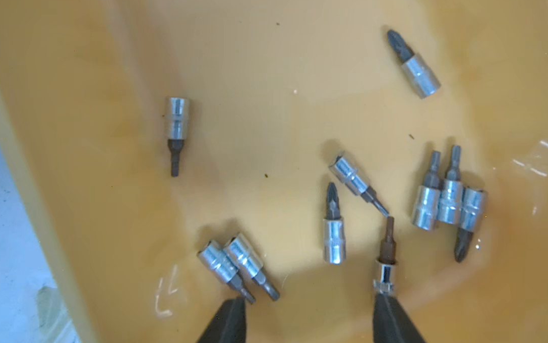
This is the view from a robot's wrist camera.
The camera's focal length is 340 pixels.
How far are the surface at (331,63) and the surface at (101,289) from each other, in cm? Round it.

It's about 12 centimetres.

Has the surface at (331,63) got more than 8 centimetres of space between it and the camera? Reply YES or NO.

YES

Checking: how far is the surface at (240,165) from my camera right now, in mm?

163 millimetres from the camera.

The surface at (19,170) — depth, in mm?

104 millimetres, roughly.

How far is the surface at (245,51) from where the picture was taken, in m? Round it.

Roughly 0.15 metres.

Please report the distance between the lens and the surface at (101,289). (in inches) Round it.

Around 5 inches.

